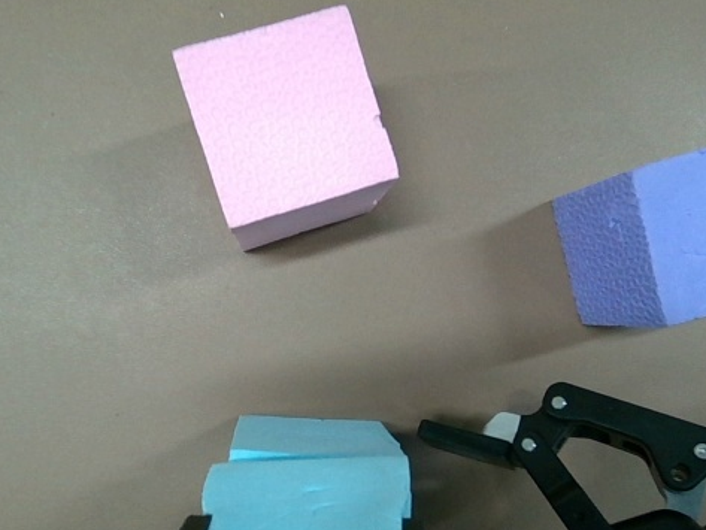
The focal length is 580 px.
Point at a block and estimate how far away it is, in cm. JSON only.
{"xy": [279, 93], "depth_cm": 18.8}
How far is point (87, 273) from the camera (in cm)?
24.4
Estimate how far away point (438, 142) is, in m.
0.258
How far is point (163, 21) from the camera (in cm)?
24.3
